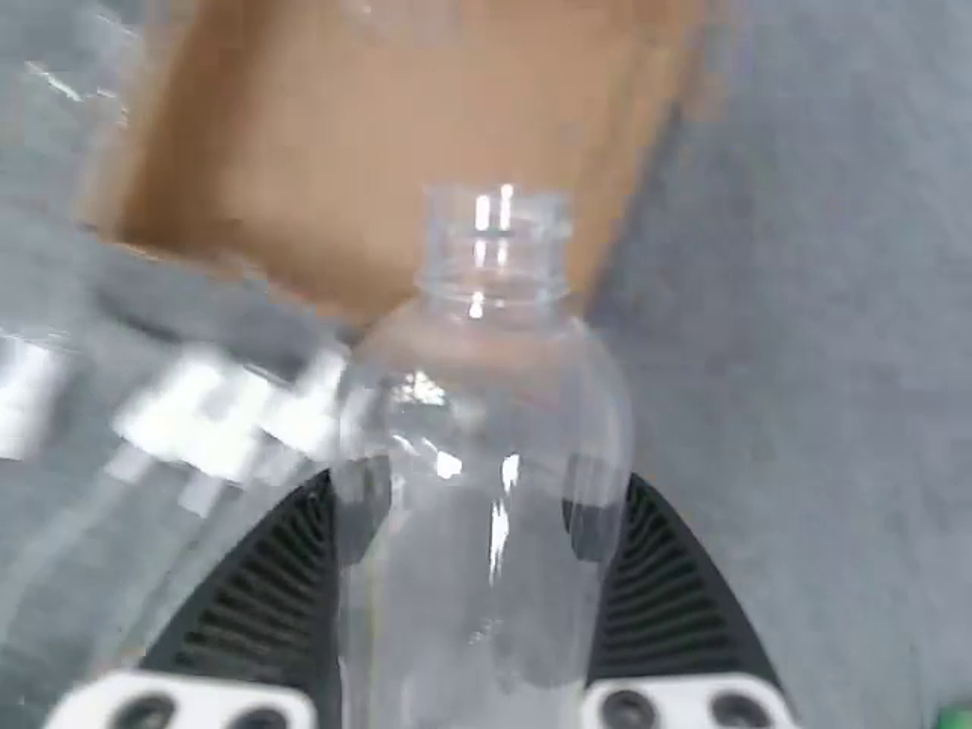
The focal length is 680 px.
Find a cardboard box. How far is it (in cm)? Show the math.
Pixel: (284, 140)
Endpoints: (108, 160), (644, 160)
Size in the image = 644 - 108 = 536 px
Physical size ≈ 20.0 cm
Distance from the camera = focal length · physical size / size in the image = 680 · 20.0 / 536 = 25.4 cm
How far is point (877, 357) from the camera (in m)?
0.30
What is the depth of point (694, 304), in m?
0.29
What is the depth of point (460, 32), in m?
0.27
